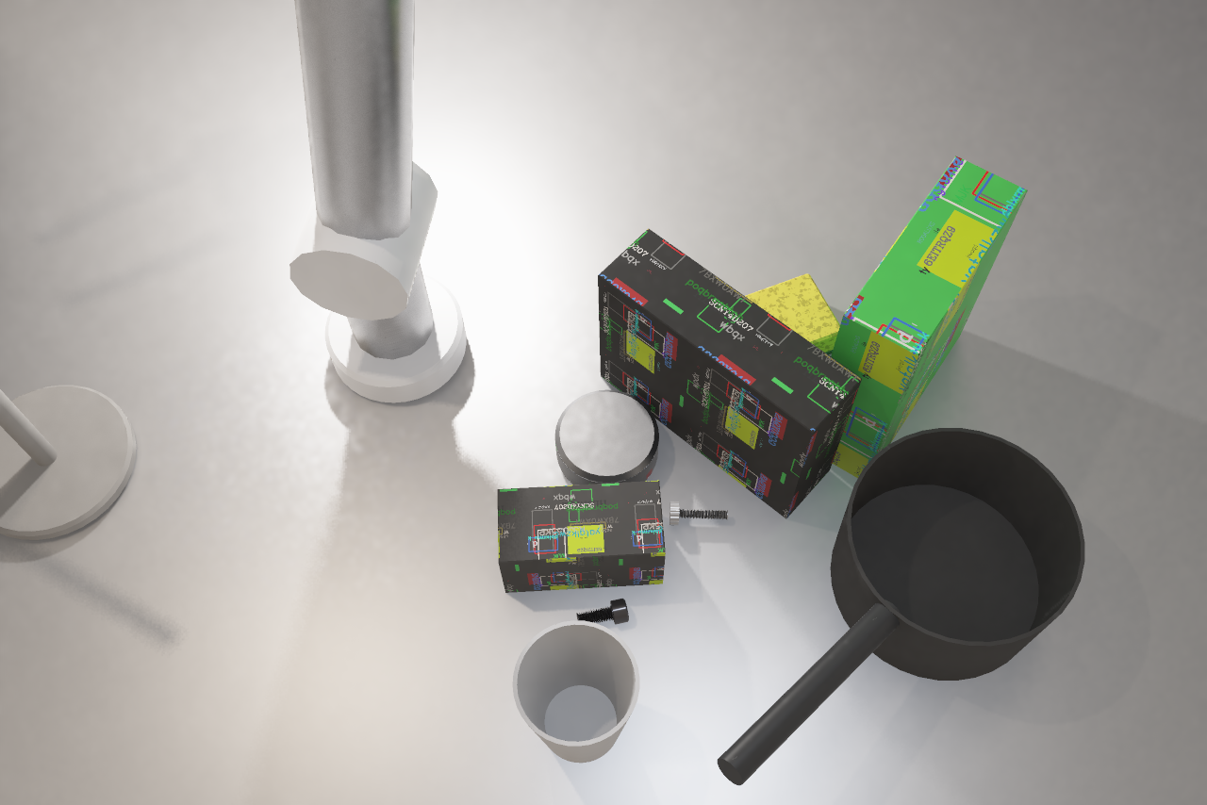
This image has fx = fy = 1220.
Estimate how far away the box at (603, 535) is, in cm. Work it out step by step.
True span ≈ 12.4 cm
Opposite edges: (498, 541), (663, 532)
Span in the image = √((663 - 498)² + (541 - 532)²) = 165 px
Distance = focal length × true span / span in the image = 1220 × 12.4 / 165 = 91.7 cm
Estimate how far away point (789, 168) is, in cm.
116.2
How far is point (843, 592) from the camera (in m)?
0.924
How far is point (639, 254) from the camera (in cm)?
92.7
